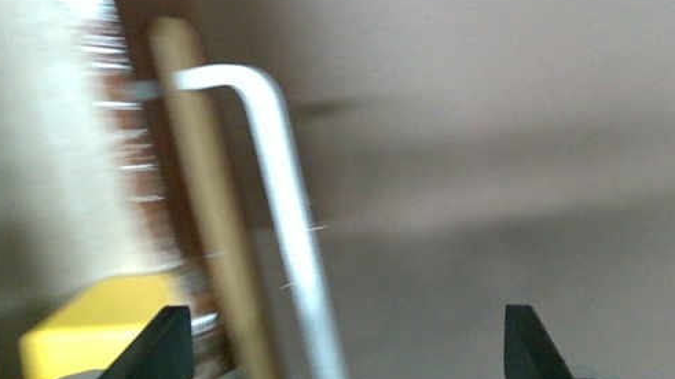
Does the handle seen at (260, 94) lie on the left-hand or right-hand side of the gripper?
Looks like left.
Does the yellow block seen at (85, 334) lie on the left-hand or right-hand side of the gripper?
Looks like left.
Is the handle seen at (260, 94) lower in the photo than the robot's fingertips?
No.
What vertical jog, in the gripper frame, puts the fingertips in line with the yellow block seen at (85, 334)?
I'd say 2.9 cm down.
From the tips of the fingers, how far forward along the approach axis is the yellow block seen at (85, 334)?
Roughly 4.4 cm.
